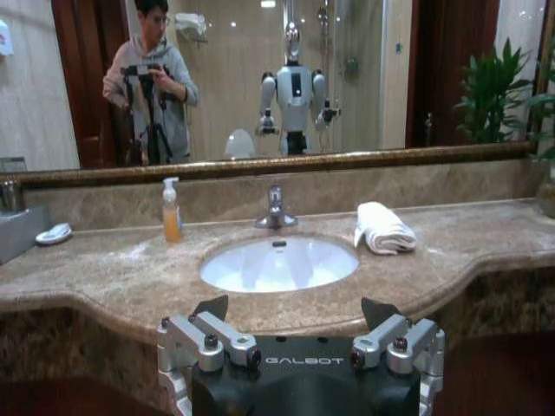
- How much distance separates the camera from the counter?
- 27.8 in.
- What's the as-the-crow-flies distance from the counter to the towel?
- 10.5 in.
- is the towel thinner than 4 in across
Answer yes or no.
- No.
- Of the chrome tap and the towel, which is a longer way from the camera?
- The chrome tap.
